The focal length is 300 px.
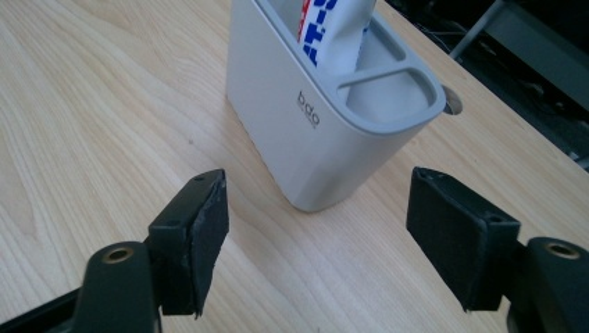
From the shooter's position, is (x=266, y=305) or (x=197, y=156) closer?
(x=266, y=305)

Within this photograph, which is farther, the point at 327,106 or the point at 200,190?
the point at 327,106

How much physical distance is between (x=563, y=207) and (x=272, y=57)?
13.92 inches

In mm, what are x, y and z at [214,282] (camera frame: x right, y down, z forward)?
(-51, 75, 194)

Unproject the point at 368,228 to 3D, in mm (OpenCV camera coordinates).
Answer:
(61, 50, 245)

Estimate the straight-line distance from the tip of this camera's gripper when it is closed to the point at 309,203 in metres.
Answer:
0.107

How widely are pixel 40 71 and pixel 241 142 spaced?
16.4 cm

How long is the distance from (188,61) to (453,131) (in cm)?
29.0

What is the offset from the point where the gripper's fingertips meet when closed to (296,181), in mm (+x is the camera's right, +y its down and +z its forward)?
(-7, 4, 94)

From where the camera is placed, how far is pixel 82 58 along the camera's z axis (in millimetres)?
251

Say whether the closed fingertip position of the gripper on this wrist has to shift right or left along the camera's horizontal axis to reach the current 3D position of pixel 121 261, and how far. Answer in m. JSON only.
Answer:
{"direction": "left", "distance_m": 0.044}

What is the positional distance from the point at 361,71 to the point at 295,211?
0.118 meters

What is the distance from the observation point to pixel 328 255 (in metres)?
0.223

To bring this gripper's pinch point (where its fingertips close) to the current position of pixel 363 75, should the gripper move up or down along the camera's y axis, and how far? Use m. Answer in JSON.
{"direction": "up", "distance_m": 0.055}

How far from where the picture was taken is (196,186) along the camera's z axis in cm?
8.7

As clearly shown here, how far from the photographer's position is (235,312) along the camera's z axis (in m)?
0.188

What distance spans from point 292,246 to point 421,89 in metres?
0.136

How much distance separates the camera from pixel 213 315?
184 millimetres

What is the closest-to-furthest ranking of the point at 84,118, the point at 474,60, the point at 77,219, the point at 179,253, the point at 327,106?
the point at 179,253 → the point at 327,106 → the point at 77,219 → the point at 84,118 → the point at 474,60

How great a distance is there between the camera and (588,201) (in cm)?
33.9

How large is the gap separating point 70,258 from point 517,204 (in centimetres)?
38.4

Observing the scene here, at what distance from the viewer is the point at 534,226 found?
29.7cm

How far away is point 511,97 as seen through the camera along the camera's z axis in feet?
5.589

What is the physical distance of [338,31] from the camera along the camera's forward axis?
0.177 metres

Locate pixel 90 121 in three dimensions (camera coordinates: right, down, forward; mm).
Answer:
(-153, -34, 225)

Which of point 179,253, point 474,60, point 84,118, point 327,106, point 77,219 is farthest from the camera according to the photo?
point 474,60
